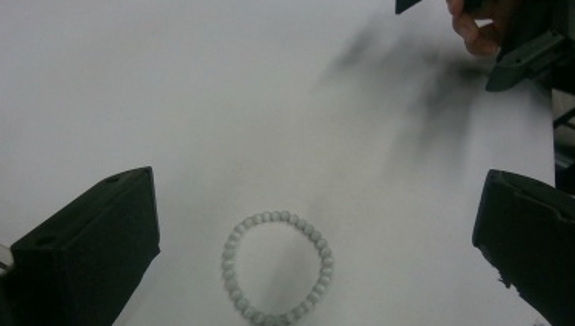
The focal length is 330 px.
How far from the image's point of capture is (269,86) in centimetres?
27.6

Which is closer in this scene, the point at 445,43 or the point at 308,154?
the point at 308,154

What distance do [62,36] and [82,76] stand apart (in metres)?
0.05

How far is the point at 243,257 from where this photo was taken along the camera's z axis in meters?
0.19

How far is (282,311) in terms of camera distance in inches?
6.94

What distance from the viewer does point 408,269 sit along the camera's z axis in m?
0.20

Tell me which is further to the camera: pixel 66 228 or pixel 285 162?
pixel 285 162

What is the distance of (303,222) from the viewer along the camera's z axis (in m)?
0.21

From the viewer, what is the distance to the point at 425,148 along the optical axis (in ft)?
0.86

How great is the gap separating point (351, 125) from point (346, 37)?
11.8 cm

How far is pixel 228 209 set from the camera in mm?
206

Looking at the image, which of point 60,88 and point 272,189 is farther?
point 60,88

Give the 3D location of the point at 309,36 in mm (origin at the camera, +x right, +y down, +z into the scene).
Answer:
(22, -123, 326)

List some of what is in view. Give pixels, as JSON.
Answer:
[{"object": "bracelet", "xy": [325, 265]}]

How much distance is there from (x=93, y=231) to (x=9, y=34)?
0.979 feet

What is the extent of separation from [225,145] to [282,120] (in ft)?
0.16

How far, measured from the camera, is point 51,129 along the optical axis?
221 mm

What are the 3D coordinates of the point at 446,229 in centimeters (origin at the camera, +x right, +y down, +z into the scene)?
(10.6, 4.5, 22.2)
